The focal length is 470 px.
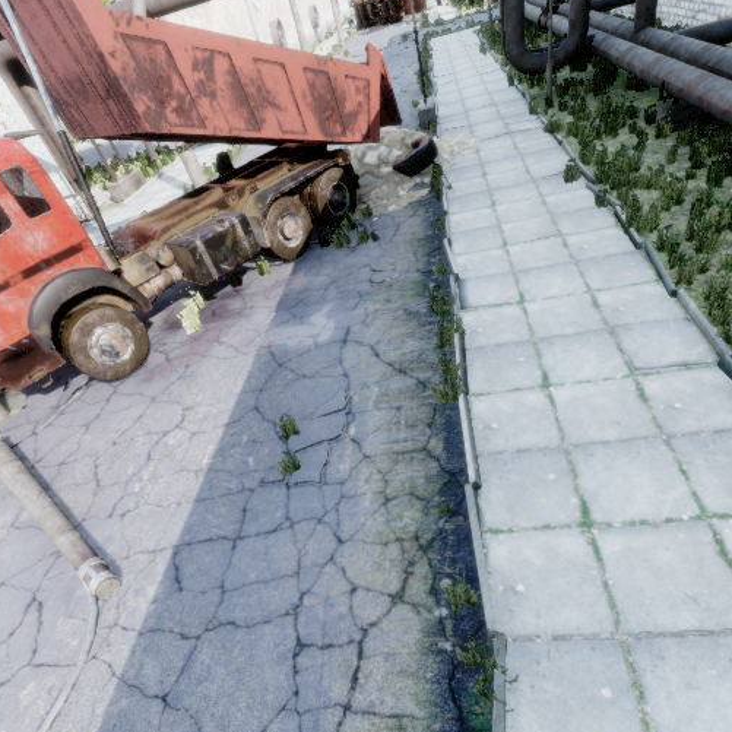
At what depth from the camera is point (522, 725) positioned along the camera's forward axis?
3.17 m

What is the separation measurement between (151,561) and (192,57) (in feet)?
24.9

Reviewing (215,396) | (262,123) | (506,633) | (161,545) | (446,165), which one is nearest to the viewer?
(506,633)

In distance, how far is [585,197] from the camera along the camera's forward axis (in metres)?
9.67

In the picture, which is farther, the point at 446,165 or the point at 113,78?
the point at 446,165

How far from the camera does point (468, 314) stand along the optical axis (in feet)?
24.4

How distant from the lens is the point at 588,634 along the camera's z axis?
11.6 ft

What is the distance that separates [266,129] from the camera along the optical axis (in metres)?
9.21

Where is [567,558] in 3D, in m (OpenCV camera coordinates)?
(1.83, 1.76, 4.04)

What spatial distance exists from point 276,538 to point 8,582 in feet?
11.0

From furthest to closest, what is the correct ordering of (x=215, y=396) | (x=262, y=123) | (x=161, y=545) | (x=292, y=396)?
(x=262, y=123) → (x=215, y=396) → (x=292, y=396) → (x=161, y=545)

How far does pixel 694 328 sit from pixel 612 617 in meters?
4.11

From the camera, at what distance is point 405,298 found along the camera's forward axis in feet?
27.3

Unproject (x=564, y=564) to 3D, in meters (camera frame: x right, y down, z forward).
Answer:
(1.79, 1.80, 4.01)

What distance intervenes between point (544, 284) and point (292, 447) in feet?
15.7

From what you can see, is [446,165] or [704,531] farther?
[446,165]

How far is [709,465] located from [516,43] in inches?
606

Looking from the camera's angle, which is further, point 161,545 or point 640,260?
point 640,260

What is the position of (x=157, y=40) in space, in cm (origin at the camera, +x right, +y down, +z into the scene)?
(-312, -484, 758)

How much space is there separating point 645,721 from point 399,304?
6.42 m

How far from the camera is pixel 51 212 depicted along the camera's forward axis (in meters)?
7.09

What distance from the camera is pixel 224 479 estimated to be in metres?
5.92

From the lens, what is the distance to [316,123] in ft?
32.9
